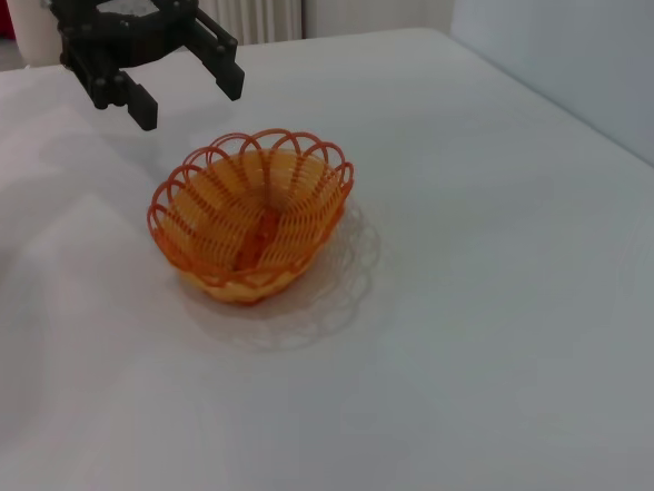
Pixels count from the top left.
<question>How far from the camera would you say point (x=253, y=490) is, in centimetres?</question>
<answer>30.5 cm.</answer>
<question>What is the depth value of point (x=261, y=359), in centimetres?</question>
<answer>37.3 cm.</answer>
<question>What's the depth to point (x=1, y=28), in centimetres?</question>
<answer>236.1 cm.</answer>
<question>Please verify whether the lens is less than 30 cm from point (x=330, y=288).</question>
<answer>No.</answer>
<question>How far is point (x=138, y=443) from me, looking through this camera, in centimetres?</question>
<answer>32.5 cm.</answer>
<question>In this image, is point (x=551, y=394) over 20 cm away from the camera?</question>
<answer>Yes.</answer>
